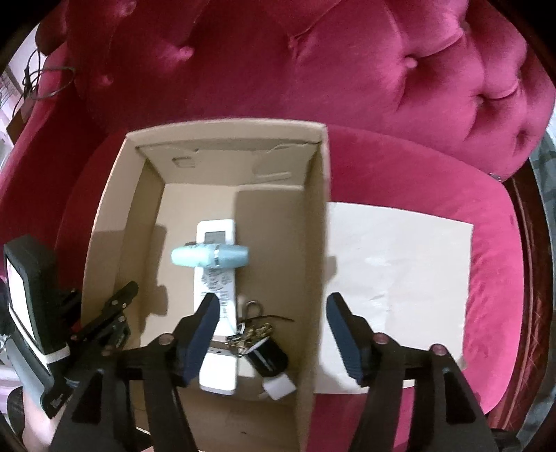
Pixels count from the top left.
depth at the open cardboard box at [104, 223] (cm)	16.4
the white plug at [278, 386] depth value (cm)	19.0
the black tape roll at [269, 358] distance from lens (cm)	19.5
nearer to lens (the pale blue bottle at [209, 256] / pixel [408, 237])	pale blue bottle at [209, 256]
